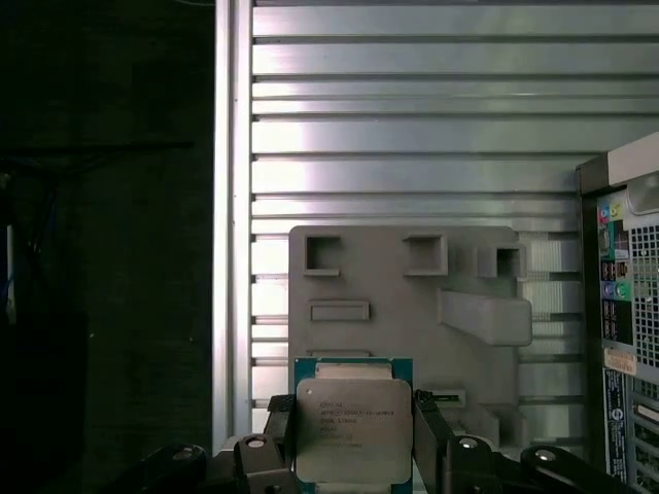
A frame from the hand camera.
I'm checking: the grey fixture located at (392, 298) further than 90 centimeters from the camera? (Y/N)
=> N.
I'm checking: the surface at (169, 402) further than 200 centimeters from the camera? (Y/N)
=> N.
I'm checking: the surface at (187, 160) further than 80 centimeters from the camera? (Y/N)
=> Y.
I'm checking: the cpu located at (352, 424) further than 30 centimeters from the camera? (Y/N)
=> N.
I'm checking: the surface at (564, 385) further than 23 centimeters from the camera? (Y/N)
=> Y.
